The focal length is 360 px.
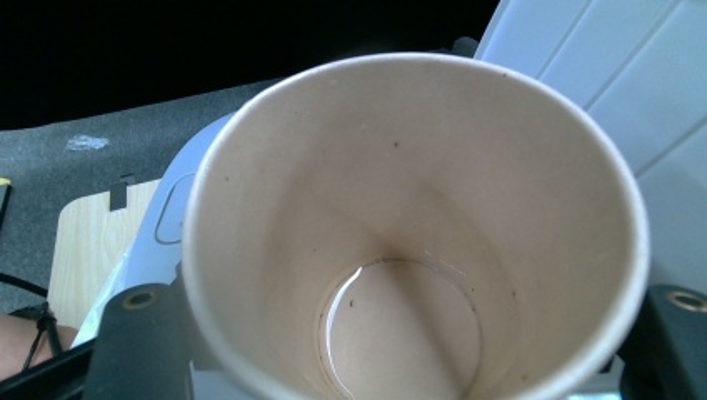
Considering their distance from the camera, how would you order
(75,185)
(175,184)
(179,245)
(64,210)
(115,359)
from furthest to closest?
(75,185) → (64,210) → (175,184) → (179,245) → (115,359)

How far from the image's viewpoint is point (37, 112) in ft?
4.14

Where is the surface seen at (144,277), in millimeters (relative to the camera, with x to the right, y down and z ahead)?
(-93, 35, 160)

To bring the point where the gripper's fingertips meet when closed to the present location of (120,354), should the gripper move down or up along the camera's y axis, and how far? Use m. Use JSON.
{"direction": "down", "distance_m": 0.017}

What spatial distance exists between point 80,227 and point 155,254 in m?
0.39

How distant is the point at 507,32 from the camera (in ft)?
0.60

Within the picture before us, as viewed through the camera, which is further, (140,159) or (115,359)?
(140,159)

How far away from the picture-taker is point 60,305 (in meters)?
0.40

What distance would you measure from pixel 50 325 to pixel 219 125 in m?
0.22

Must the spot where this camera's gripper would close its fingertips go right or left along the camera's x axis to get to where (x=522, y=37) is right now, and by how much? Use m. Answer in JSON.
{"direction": "right", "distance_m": 0.074}

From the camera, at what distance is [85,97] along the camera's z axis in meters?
1.28

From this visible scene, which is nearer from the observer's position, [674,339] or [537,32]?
[674,339]

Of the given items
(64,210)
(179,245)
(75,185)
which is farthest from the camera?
(75,185)

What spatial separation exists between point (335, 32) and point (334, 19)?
54 mm

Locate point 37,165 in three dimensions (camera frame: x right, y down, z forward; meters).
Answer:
(-1.208, -0.129, 1.378)

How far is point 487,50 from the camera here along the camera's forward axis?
7.87 inches

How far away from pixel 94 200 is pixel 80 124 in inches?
52.57

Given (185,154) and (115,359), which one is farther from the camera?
(185,154)

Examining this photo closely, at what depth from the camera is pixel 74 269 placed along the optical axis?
0.43 m

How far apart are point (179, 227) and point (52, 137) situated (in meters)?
1.75

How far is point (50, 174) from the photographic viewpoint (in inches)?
53.45

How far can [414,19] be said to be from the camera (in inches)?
57.65

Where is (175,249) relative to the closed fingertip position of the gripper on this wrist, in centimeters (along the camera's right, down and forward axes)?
(-8.9, 1.6, 5.2)

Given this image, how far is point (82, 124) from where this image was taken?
1.51 meters

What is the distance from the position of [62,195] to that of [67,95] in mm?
356

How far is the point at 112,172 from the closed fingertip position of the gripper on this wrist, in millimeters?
1560

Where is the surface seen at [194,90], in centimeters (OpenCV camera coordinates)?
(-61.4, -42.1, 139.8)
